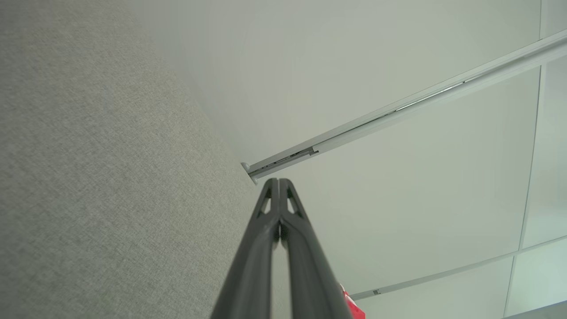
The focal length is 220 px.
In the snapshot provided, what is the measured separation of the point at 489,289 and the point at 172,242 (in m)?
1.659

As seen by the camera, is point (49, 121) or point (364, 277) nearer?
point (49, 121)

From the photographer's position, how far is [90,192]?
0.505 feet

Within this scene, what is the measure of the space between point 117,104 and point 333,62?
602 millimetres

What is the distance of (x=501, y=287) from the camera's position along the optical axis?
1126 millimetres

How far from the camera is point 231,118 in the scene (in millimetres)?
751

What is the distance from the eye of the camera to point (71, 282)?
4.91 inches

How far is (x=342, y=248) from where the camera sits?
1.041 metres

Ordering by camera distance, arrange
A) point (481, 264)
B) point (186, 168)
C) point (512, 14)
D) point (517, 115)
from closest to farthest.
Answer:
point (186, 168) < point (512, 14) < point (517, 115) < point (481, 264)

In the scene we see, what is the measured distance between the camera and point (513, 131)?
2.293 ft

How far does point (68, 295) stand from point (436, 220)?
115.8 centimetres

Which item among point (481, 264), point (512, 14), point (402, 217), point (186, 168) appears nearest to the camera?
point (186, 168)

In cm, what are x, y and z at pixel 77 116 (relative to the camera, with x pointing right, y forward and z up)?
(-16.3, 16.7, 4.2)

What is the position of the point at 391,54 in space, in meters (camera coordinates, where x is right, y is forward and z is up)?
(0.326, 0.633, 0.341)

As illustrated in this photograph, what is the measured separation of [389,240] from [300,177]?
548mm

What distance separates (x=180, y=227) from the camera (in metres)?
0.214

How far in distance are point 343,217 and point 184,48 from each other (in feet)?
2.835

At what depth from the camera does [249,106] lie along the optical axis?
2.385ft

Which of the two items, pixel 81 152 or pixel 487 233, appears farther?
pixel 487 233

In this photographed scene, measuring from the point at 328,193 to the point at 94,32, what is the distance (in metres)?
0.810

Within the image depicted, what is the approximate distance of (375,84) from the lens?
677mm

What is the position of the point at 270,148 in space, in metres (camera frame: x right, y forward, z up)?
(-0.043, 0.801, 0.075)

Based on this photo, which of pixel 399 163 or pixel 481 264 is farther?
pixel 481 264
